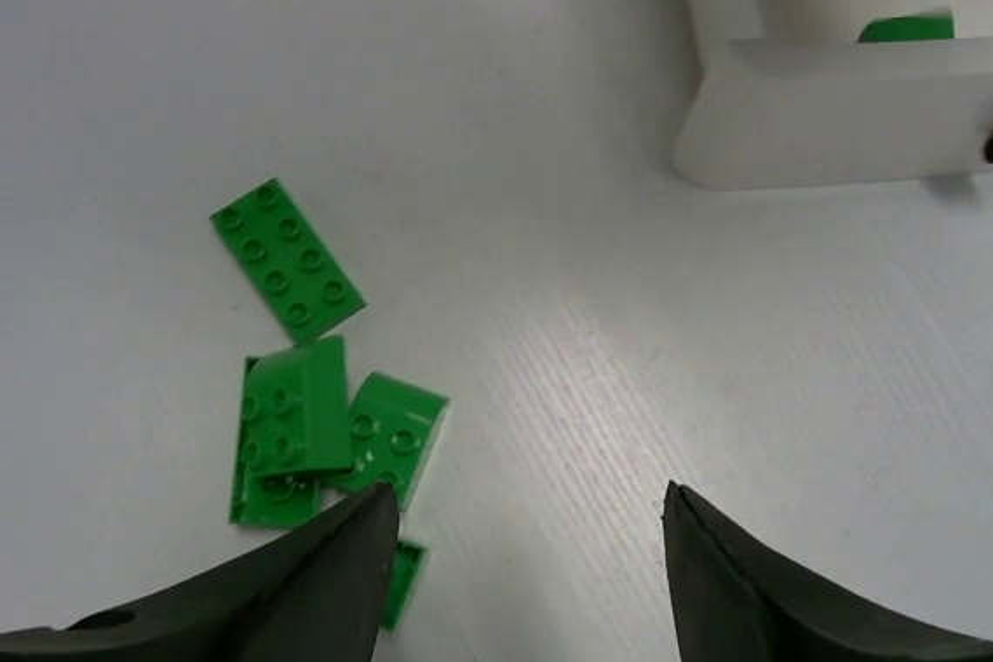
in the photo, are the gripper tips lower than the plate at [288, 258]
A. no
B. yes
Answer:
B
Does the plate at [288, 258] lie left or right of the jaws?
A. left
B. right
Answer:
A
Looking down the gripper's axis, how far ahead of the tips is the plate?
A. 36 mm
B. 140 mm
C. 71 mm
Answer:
B
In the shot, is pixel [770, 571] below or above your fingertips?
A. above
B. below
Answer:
B
